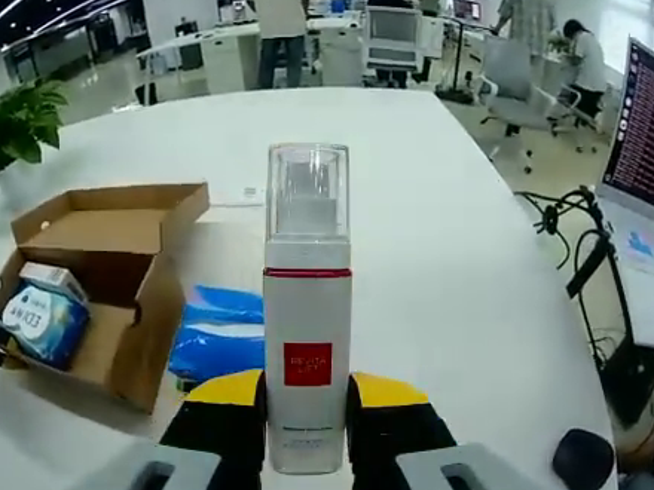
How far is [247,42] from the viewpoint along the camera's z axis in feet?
8.50

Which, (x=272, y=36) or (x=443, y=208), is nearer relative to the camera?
(x=443, y=208)

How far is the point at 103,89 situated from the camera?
3550 mm

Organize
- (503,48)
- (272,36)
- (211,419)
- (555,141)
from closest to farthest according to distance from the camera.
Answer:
1. (211,419)
2. (503,48)
3. (272,36)
4. (555,141)

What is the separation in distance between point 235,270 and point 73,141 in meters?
0.94

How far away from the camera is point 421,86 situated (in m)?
3.01

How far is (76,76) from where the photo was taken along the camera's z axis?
370.9 cm

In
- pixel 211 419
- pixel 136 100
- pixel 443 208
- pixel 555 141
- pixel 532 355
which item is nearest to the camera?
pixel 211 419

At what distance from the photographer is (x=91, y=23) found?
134.87 inches

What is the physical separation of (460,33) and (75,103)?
212.67 inches

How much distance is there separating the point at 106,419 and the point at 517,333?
1.597 feet

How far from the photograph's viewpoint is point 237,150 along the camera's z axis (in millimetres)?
626

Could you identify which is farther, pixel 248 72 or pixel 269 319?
pixel 248 72

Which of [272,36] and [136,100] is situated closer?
[272,36]

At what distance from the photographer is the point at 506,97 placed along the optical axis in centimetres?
202.1

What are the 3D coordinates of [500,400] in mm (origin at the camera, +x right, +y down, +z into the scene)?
(188, 166, 269)

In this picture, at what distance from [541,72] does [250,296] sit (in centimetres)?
339.7

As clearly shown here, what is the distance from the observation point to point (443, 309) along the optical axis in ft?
1.16

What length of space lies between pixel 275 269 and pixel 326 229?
0.063ft

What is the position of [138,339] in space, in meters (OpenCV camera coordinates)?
(-0.176, 0.092, 0.249)

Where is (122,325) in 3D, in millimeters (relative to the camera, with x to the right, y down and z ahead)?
(-256, 107, 327)

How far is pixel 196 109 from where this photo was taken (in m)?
0.85

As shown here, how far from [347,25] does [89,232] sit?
115.65 inches
